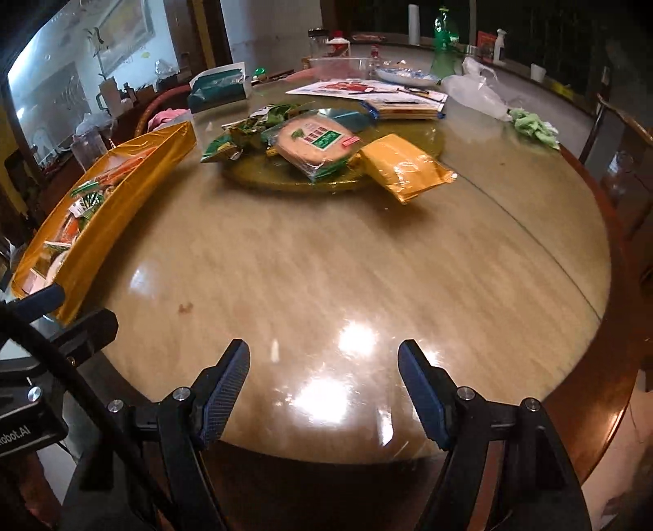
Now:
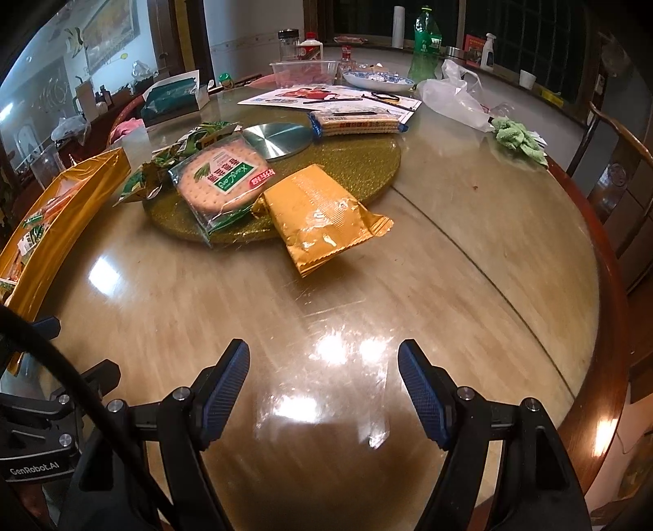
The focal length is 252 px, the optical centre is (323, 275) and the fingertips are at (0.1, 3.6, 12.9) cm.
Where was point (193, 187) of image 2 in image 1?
[292, 144]
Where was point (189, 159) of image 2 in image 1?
[279, 125]
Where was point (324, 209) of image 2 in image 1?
[410, 161]
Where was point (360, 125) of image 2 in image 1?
[408, 112]
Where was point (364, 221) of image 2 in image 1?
[437, 172]
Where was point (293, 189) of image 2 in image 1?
[382, 148]
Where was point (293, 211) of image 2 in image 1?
[387, 161]
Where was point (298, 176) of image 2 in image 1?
[383, 141]
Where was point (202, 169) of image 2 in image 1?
[296, 132]
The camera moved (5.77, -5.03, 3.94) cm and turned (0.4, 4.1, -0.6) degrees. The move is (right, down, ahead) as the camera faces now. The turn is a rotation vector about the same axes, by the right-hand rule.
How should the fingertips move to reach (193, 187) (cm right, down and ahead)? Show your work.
Match in image 1: (292, 144)
Lens distortion: too large to triangulate
Depth by eye ≈ 16.6 cm
Right of the camera ≈ -9.9 cm
Down from the camera ≈ -6.8 cm
Offset = (right, down, depth) - fingertips = (-9.9, -6.8, 16.6) - (0.1, 3.6, 12.9) = (-10.0, -10.4, 3.7) cm
Between the fingers? no
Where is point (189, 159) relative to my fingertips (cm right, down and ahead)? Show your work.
Match in image 1: (279, 125)
Lens distortion: too large to triangulate
Depth by eye ≈ 17.9 cm
Right of the camera ≈ -11.6 cm
Down from the camera ≈ -10.1 cm
Offset = (right, down, depth) - fingertips = (-11.6, -10.1, 17.9) - (0.1, 3.6, 12.9) = (-11.7, -13.7, 5.0) cm
Between the fingers? no
